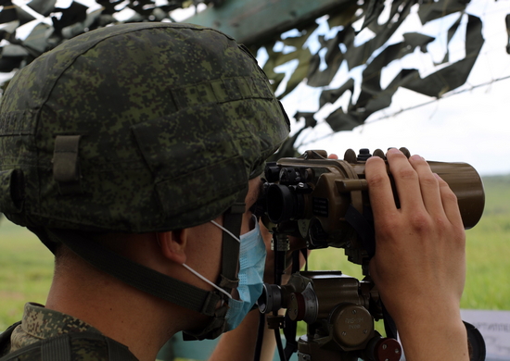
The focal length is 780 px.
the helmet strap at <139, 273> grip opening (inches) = 0.8
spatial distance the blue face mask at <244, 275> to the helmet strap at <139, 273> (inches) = 5.4
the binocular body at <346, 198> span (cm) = 21.7
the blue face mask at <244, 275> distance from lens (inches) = 31.8
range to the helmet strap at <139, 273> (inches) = 27.8
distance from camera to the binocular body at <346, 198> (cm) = 74.9
